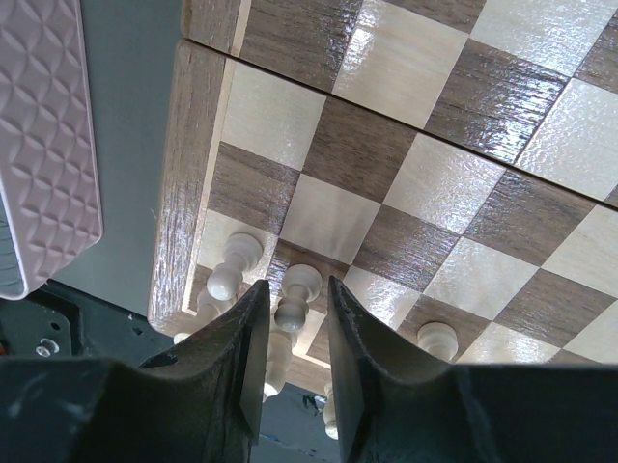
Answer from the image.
Query: How far off is the spot at (x=76, y=78) from whoever took this picture? Reply in plain English.
Result: The spot at (x=76, y=78) sits about 15.1 cm away.
Query: Tell which is farther away: the spot at (x=387, y=253) or the spot at (x=222, y=87). Reply in plain English.
Result: My answer is the spot at (x=387, y=253).
Query: Depth estimate for the upright cream pawn at (x=292, y=311), please. Reply in plain English.
Result: About 13.7 cm.
Query: By what amount is the spot at (x=100, y=324) deeper than the spot at (x=75, y=102)? Reply in plain English.
Result: The spot at (x=100, y=324) is 8.8 cm farther back.
Query: Estimate the camera's range to the spot at (x=380, y=444). Reply in plain English.
Result: Looks like 6.2 cm.
